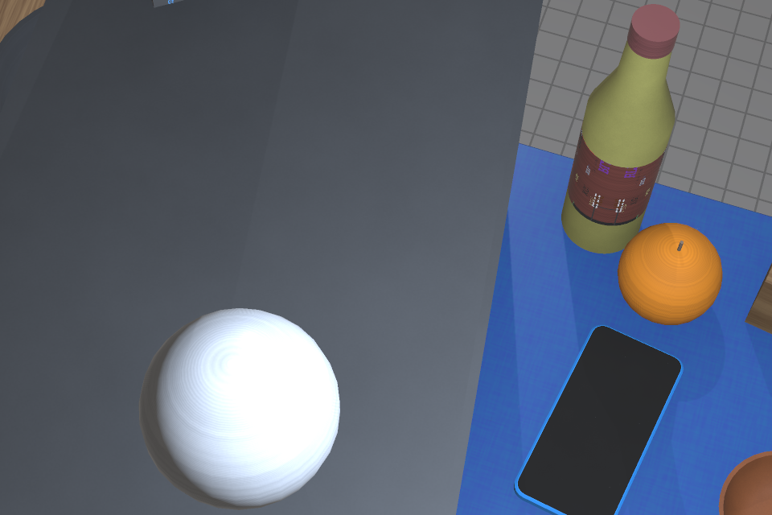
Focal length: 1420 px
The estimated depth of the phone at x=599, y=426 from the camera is 98.2 centimetres.
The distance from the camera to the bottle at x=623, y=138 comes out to 93.9 centimetres.
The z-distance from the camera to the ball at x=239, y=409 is 47.1 centimetres.
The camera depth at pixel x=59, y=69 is 62.6 centimetres.
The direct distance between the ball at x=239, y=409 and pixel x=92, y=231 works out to 14.8 centimetres.
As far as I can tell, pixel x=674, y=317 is 99.5 centimetres from the camera.
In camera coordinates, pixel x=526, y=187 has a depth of 109.1 centimetres.
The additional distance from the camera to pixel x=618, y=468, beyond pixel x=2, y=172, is 36.9 centimetres.
